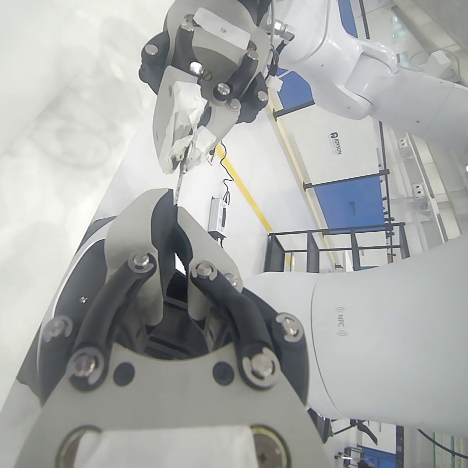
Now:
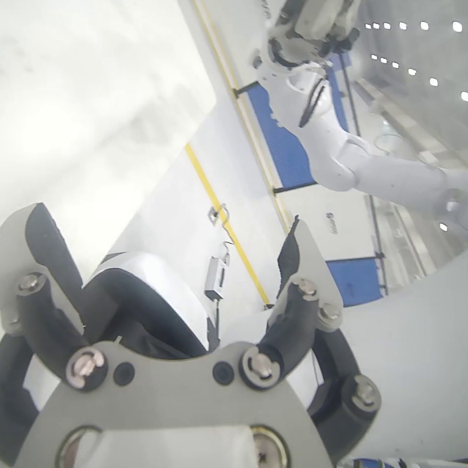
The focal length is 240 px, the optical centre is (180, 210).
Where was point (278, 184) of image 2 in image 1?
[279, 106]
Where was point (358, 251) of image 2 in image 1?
[362, 169]
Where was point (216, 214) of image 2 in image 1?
[212, 152]
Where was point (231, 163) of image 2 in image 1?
hidden
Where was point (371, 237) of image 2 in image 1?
[376, 150]
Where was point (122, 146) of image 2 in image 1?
[58, 132]
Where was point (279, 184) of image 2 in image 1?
[280, 106]
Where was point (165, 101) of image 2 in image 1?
[114, 44]
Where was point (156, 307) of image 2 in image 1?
hidden
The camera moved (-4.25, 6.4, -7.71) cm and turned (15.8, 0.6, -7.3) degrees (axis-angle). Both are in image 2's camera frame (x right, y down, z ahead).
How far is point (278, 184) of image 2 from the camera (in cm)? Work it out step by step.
Match in image 1: (279, 106)
Lens distortion: small
Without the rotation = (279, 106) rotated by (-15.8, -0.6, 7.3) degrees = (277, 190)
Disparity in y = 190 - 184 = 6 px, too small to triangulate
Estimated depth ~ 337.2 cm
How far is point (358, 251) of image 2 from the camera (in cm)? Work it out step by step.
Match in image 1: (362, 169)
Lens distortion: too large to triangulate
Estimated depth ~ 344.1 cm
